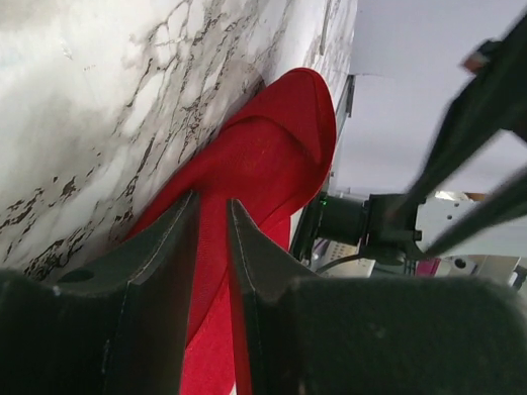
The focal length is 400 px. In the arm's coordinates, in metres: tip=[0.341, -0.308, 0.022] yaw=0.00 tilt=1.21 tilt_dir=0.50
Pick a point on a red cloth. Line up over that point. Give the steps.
Red cloth: pixel (268, 160)
Spot straight below the gripper: (200, 206)
Offset right in the image ≈ 0.055 m
Offset up in the image ≈ -0.001 m
Image right, in the arm's axes = (cos(yaw), sin(yaw)) = (cos(0.00), sin(0.00)) = (1.000, 0.000)
Image up, in the arm's axes = (-sin(yaw), cos(yaw)) = (0.000, 1.000)
Move = offset right · image right + offset up · image up = 0.055 · (1.000, 0.000) + (-0.001) · (0.000, 1.000) = (0.055, -0.001) m
Goal = tip + move = (0.341, -0.308) + (0.055, -0.001) = (0.396, -0.309) m
Distance to move = √(0.055² + (-0.001)²) = 0.055 m
Already lined up (within 0.02 m)? 0.055 ≥ 0.02, so no
